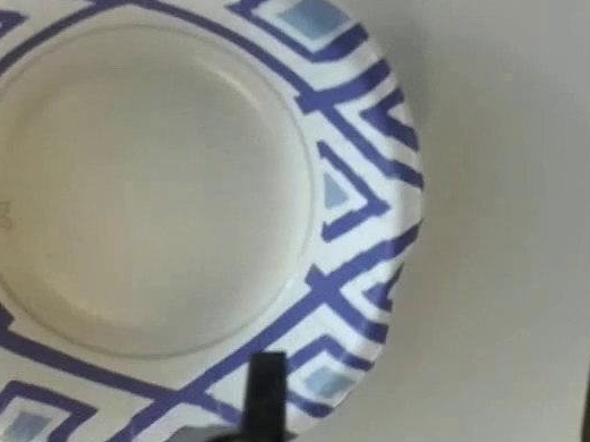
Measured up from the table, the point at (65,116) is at 0 cm.
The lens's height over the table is 25 cm.
